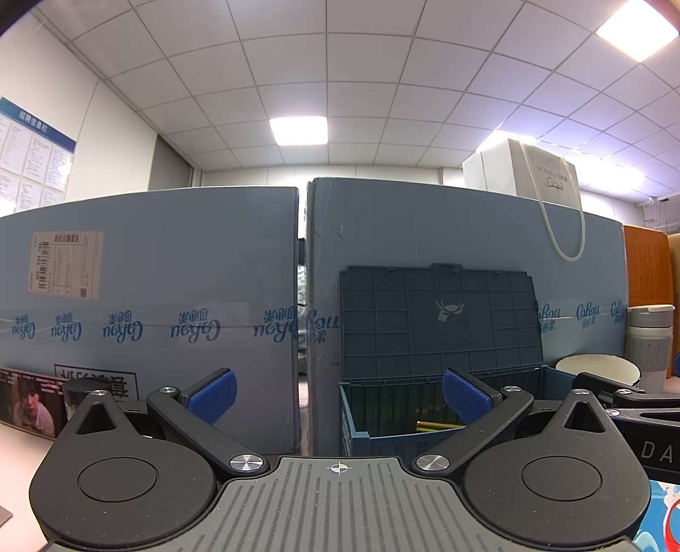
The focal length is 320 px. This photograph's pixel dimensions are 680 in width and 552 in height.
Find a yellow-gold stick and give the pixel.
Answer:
[434,426]

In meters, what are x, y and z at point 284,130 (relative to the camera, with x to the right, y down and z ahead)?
(-0.590, -1.691, 2.946)

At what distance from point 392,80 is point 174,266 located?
257.8 cm

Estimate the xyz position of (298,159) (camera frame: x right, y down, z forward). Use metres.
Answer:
(-0.551, -1.691, 3.721)

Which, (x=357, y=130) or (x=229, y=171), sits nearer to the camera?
(x=357, y=130)

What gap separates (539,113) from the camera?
2.236 m

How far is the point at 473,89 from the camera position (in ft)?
6.939

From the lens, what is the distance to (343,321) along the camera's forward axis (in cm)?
26.6

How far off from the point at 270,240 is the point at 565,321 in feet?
1.125

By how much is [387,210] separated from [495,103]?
9.571 feet

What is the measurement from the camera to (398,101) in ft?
7.976

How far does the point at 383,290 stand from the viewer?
0.276 m

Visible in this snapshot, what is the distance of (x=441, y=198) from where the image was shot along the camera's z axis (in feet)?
0.955

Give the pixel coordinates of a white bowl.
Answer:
[595, 370]

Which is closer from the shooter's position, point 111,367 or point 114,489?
point 114,489

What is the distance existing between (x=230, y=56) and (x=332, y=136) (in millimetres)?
1563

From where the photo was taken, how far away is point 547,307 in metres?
0.305

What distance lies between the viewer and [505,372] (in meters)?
0.264

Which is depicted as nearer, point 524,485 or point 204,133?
point 524,485

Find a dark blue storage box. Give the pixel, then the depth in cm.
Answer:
(383, 442), 14.8 cm
